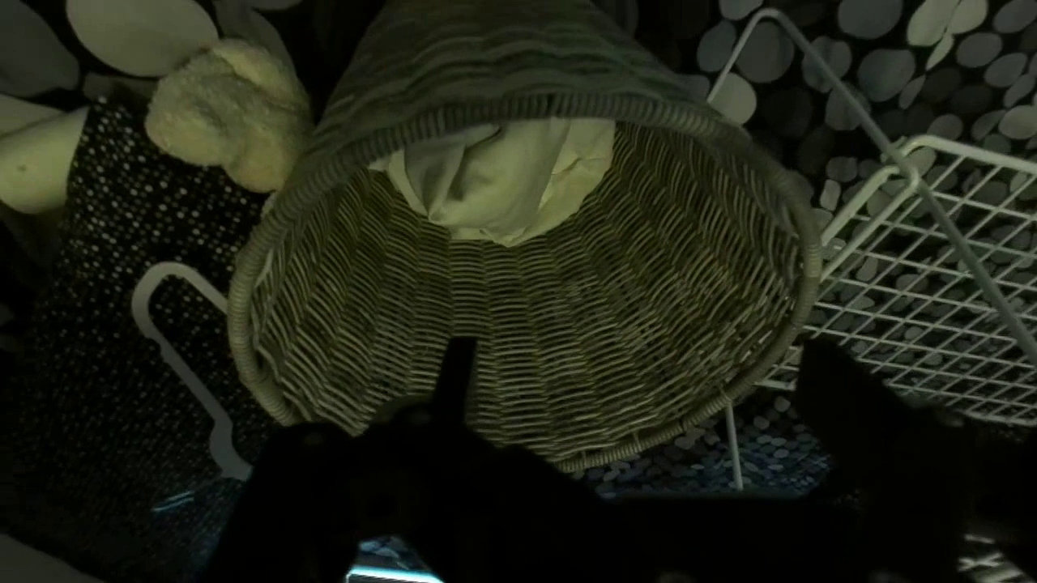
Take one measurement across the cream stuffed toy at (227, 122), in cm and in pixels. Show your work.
True size ≈ 9.4 cm
Opposite edges: (209, 165), (262, 45)
Size in the image = √((262 − 209)² + (165 − 45)²) = 131 px
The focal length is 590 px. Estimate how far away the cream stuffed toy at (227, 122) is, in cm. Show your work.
Depth = focal length × true size / size in the image = 590 × 9.4 / 131 = 42.3 cm
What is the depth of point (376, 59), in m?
0.286
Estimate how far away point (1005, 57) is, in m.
0.463
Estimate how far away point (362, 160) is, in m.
0.207
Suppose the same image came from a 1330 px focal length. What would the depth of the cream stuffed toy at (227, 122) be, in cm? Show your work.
Depth = focal length × true size / size in the image = 1330 × 9.4 / 131 = 95.4 cm
